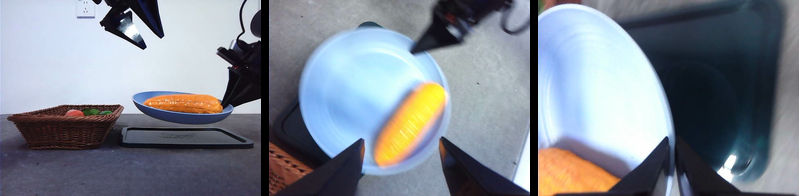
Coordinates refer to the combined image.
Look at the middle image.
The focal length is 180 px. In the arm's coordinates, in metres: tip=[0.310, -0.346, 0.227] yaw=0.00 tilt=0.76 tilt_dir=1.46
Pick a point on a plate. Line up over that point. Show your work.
Plate: at (351, 85)
Where the gripper would land: (392, 159)
Offset right in the image: about -0.064 m
Offset up in the image: about 0.101 m
Image right, in the arm's axes = (cos(yaw), sin(yaw)) = (cos(0.00), sin(0.00)) = (1.000, 0.000)
Image up, in the arm's axes = (-sin(yaw), cos(yaw)) = (0.000, 1.000)
Move = offset right * image right + offset up * image up = -0.064 * (1.000, 0.000) + 0.101 * (0.000, 1.000) = (-0.064, 0.101) m
Goal = tip + move = (0.310, -0.346) + (-0.064, 0.101) = (0.246, -0.245) m
Length of the move = sqrt((-0.064)^2 + 0.101^2) = 0.120 m
Lined up before moving (within 0.02 m)? 0.120 >= 0.02, so no
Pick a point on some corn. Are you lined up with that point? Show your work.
Corn: at (409, 123)
Where the gripper would land: (392, 159)
Offset right in the image: about 0.022 m
Offset up in the image: about 0.047 m
Image right, in the arm's axes = (cos(yaw), sin(yaw)) = (cos(0.00), sin(0.00)) = (1.000, 0.000)
Image up, in the arm's axes = (-sin(yaw), cos(yaw)) = (0.000, 1.000)
Move = offset right * image right + offset up * image up = 0.022 * (1.000, 0.000) + 0.047 * (0.000, 1.000) = (0.022, 0.047) m
Goal = tip + move = (0.310, -0.346) + (0.022, 0.047) = (0.332, -0.299) m
Length of the move = sqrt(0.022^2 + 0.047^2) = 0.052 m
Lined up (within 0.02 m)? 0.052 >= 0.02, so no
